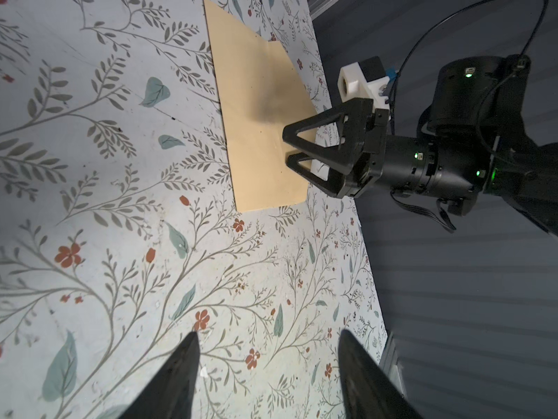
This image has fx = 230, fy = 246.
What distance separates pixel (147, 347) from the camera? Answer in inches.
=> I'd estimate 6.4 inches.
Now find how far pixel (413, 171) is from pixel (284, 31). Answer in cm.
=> Close to 29.6 centimetres.
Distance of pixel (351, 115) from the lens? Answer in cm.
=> Maybe 22.6 centimetres.
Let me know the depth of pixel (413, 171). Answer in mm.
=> Roughly 249 millimetres.
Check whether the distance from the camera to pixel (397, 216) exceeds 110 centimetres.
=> No
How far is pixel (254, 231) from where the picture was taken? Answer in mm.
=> Its depth is about 262 millimetres.
